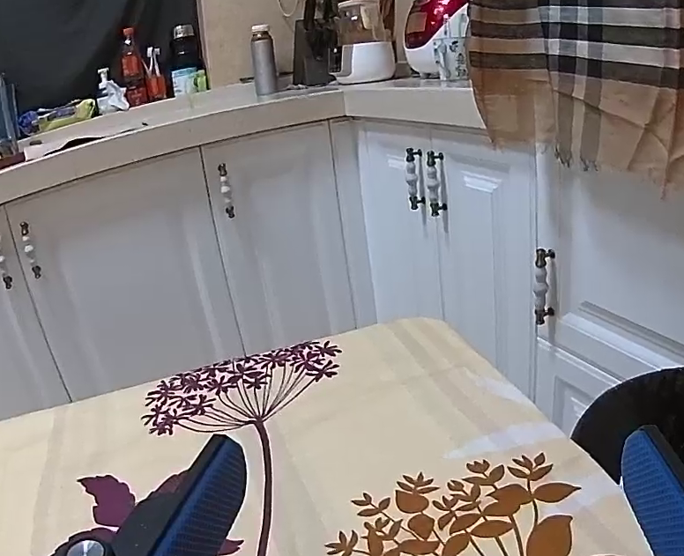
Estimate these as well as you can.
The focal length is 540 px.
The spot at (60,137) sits 136 centimetres from the camera.
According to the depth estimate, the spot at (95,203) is 102 centimetres from the camera.
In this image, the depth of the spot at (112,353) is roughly 112 centimetres.
